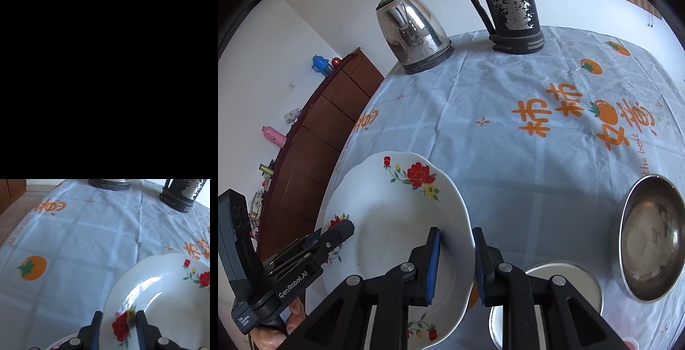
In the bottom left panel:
A string stretched from the tablecloth at [78, 233] to pixel [126, 269] would measure 12.8 cm.
A string stretched from pixel [115, 215] to pixel [59, 216] would measure 13.9 cm.
A string stretched from pixel [207, 330] to pixel [209, 217] would measure 61.0 cm.
A string stretched from pixel [202, 257] to pixel [153, 232] would measure 15.5 cm.
